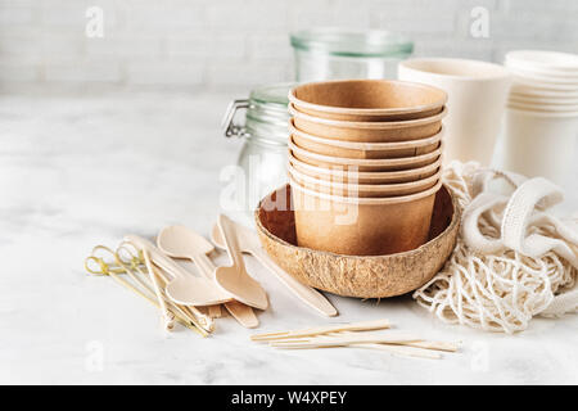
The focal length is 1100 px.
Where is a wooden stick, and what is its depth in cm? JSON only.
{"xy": [346, 341], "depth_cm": 62.5}
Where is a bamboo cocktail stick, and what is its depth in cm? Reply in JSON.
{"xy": [324, 330], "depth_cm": 63.4}
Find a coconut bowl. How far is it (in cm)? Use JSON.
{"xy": [357, 267], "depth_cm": 63.1}
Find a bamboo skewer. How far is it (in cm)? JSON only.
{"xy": [356, 341], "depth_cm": 62.6}
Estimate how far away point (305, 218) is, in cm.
66.1
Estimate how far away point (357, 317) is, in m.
0.66
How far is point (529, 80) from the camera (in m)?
0.80
